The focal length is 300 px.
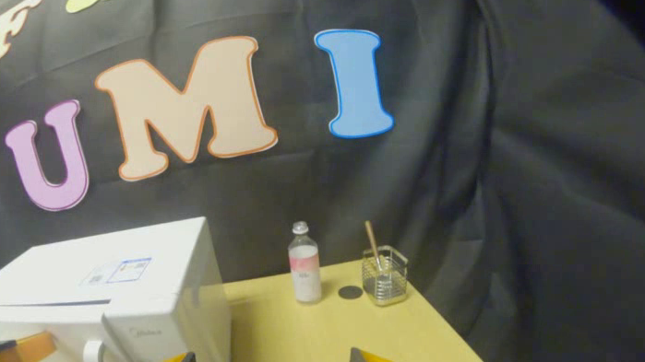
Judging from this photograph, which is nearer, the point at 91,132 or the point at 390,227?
the point at 91,132

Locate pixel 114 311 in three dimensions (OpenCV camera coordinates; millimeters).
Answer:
(-198, 137, 206)

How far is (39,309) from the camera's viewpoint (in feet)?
0.630

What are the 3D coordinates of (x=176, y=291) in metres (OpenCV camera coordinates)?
(-0.144, 0.123, 0.249)

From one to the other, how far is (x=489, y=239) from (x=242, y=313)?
0.711 m

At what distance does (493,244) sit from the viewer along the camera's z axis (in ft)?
2.457

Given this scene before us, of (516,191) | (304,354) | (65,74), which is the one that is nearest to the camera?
(304,354)

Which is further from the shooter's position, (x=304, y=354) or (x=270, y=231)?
(x=270, y=231)

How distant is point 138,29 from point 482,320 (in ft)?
4.408

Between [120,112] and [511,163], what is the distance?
0.953m

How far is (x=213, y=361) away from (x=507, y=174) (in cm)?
80.7

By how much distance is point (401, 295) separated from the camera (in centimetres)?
54.4

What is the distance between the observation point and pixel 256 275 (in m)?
0.677

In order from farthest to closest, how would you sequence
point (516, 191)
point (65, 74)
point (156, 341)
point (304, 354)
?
point (516, 191) > point (65, 74) > point (304, 354) > point (156, 341)

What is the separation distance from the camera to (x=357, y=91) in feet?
2.107

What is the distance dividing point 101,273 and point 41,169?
51.1 cm

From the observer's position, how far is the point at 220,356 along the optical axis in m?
0.334

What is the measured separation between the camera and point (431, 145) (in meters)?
0.695

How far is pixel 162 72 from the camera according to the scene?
0.540 m

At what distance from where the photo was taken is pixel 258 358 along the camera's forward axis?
0.405 m

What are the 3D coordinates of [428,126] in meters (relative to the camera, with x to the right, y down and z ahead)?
(0.260, -0.158, 0.681)

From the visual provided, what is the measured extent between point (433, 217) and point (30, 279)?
0.879 m

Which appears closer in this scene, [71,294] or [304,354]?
[71,294]
